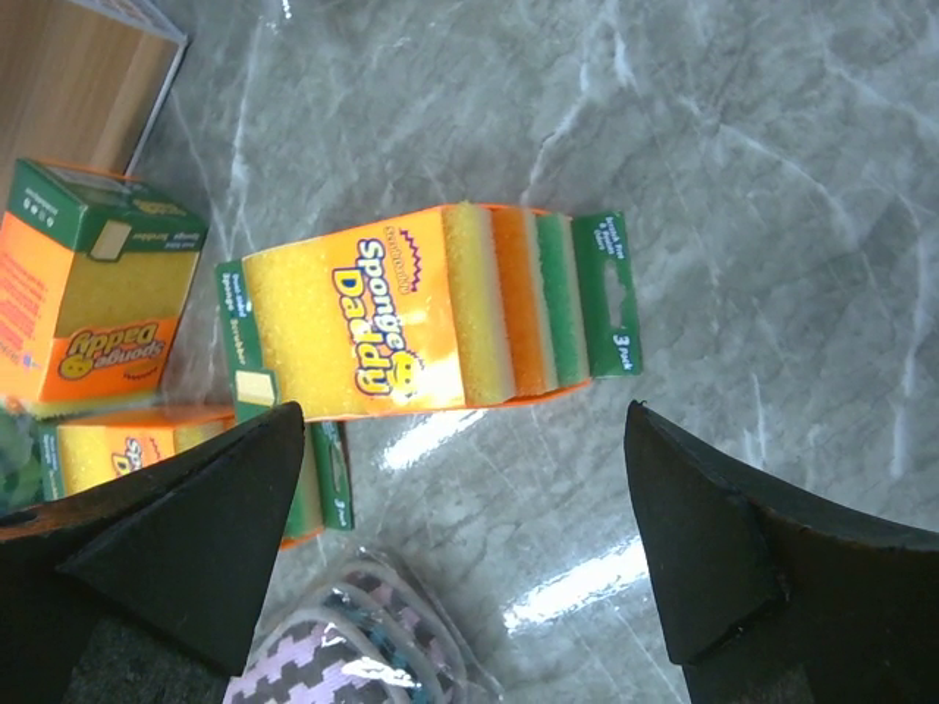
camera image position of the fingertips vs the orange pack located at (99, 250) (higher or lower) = Lower
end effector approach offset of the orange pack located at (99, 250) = 14.2 centimeters
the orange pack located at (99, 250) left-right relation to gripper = Left
